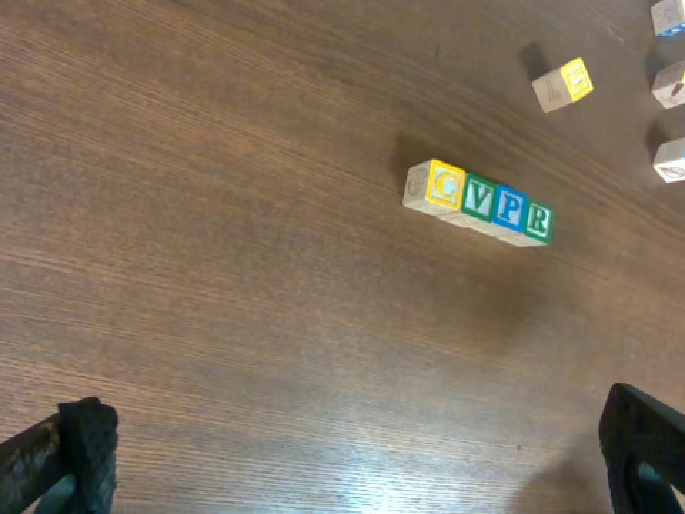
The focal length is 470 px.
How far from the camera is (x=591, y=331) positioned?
41.6 centimetres

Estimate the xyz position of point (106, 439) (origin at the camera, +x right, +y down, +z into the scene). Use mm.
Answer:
(-46, 35, 89)

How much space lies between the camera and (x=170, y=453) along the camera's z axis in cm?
26.6

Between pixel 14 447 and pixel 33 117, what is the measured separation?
23.4cm

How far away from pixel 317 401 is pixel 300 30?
0.248 m

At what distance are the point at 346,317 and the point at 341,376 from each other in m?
0.039

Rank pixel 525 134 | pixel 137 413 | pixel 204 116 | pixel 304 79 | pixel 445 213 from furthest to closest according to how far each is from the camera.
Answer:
1. pixel 525 134
2. pixel 445 213
3. pixel 304 79
4. pixel 204 116
5. pixel 137 413

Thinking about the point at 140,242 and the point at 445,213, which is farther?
the point at 445,213

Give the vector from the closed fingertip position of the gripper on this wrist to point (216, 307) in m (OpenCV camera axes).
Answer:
(-0.076, -0.003, 0.186)

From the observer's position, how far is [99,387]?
0.253 metres

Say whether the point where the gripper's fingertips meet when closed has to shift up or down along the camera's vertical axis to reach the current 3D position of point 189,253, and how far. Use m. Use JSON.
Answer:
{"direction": "up", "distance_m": 0.036}

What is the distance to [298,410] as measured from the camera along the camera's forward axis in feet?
0.982

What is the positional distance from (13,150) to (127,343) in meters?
0.118

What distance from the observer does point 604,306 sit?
425 mm

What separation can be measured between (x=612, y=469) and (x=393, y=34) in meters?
0.330

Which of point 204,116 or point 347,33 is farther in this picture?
point 347,33

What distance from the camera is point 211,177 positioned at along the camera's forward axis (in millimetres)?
283

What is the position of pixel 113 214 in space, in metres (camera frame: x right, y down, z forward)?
(-0.129, -0.024, 0.260)

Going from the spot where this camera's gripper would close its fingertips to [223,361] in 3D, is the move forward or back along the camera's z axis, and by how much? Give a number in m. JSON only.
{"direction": "forward", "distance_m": 0.186}

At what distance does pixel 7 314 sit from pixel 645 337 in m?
0.518

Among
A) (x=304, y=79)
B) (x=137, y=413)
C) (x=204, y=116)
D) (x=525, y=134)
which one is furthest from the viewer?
(x=525, y=134)

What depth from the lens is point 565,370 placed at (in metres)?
0.400

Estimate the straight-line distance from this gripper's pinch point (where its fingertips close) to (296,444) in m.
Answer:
0.222

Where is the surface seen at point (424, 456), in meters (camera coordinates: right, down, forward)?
(0.060, 0.145, 0.337)

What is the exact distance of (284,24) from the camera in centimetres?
30.8

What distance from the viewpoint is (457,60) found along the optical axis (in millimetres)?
370
